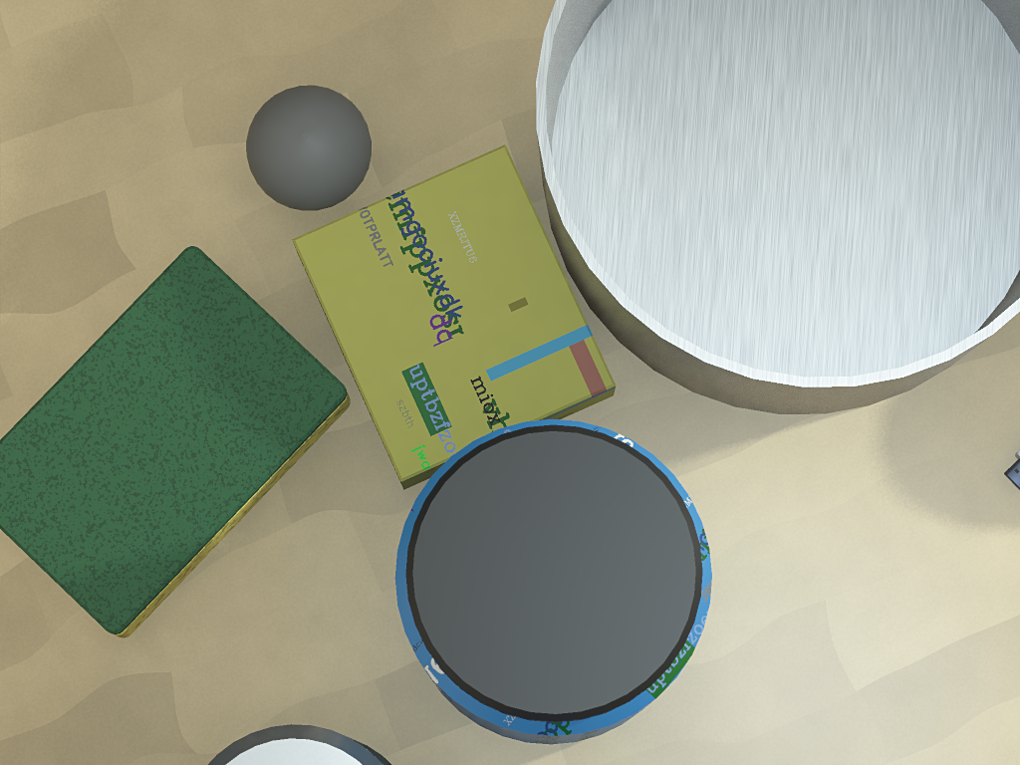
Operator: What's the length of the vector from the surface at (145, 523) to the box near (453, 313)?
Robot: 12 centimeters
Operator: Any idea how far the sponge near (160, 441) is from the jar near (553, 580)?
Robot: 18 centimeters
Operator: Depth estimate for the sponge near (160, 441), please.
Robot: 111 centimeters
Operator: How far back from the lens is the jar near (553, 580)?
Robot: 98 centimeters
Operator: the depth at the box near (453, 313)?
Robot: 111 centimeters
